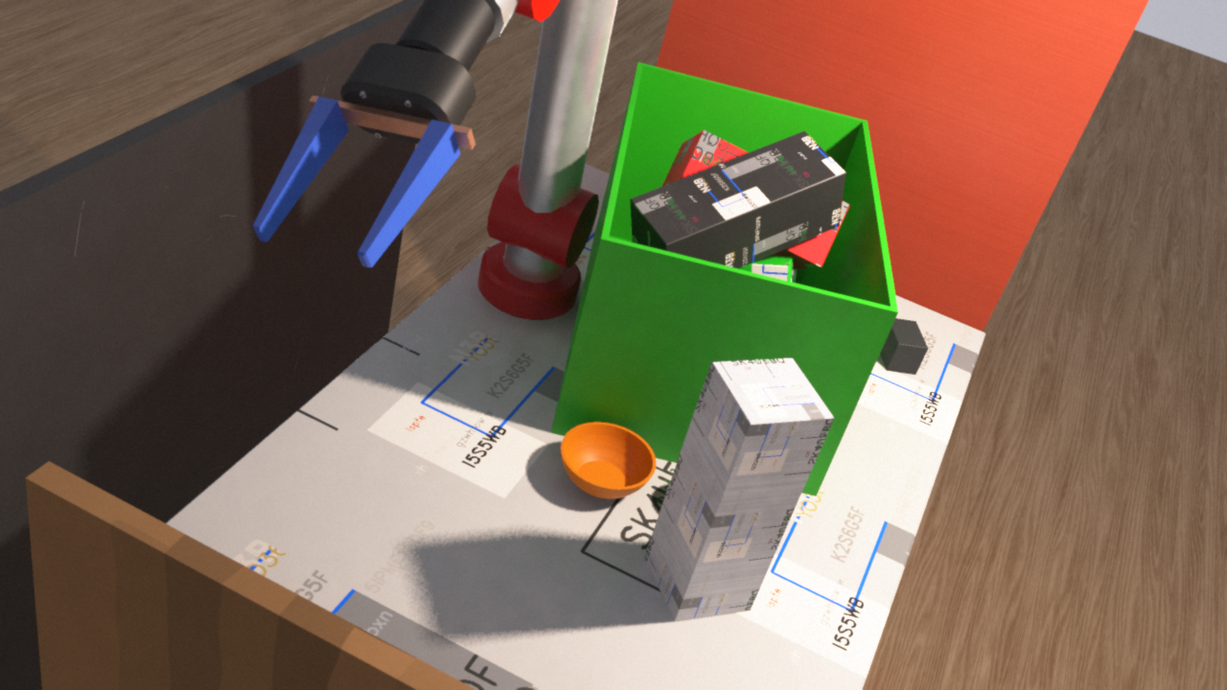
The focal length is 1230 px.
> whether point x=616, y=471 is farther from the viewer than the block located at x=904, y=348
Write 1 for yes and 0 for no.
0
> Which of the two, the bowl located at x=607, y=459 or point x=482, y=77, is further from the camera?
Point x=482, y=77.
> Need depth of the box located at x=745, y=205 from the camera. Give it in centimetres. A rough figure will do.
About 109 cm.
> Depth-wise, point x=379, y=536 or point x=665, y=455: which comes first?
Point x=379, y=536.
